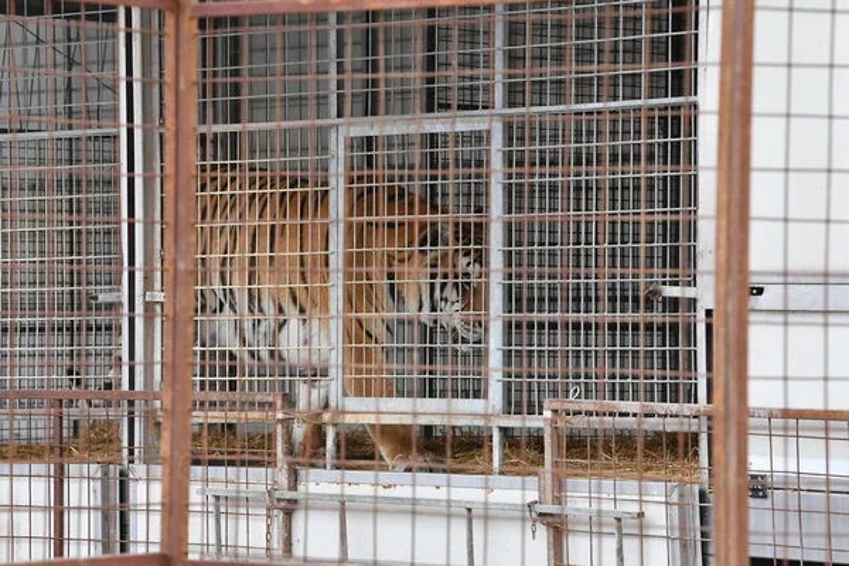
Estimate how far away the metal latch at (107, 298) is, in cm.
1320.3
